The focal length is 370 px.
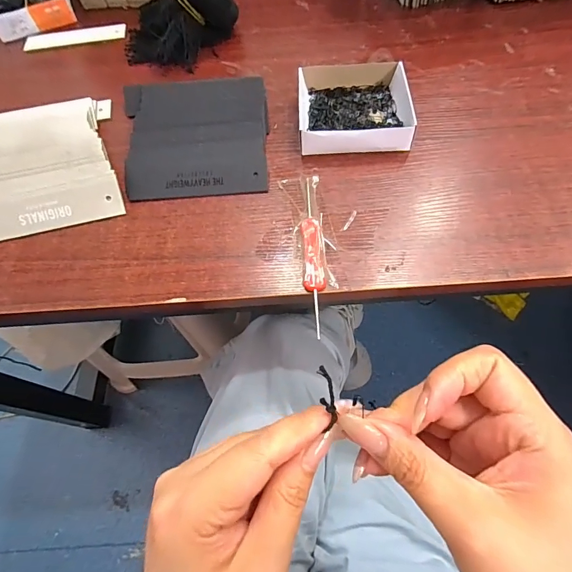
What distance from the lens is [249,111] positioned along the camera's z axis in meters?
0.351

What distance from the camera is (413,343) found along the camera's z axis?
99.9 centimetres

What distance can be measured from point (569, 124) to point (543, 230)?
140 mm

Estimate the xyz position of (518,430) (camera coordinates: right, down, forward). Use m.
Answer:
(0.084, 0.052, 0.134)

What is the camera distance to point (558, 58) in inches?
15.27

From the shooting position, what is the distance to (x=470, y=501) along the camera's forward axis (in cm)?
13.1

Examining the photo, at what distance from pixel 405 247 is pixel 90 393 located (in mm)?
915

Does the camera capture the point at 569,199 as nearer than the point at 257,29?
Yes

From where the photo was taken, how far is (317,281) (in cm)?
28.4

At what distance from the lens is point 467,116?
1.172 ft

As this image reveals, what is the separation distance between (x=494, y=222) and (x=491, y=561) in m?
0.242

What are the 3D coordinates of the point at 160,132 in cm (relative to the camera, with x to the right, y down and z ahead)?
(-12.0, -14.7, 35.5)

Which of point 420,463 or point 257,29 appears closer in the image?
point 420,463

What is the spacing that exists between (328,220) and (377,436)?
0.661ft

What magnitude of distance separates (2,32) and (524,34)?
0.642m

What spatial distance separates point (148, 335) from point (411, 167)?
0.928m

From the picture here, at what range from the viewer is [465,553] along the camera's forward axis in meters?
0.126

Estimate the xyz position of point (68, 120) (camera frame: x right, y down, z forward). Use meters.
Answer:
(-0.208, -0.159, 0.359)

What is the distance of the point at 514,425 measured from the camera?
0.443 feet

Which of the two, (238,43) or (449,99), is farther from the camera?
(238,43)

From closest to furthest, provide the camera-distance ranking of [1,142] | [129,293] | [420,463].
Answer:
[420,463]
[129,293]
[1,142]

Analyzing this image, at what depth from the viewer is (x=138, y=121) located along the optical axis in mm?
366

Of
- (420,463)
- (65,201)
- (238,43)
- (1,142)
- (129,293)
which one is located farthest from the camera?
(238,43)
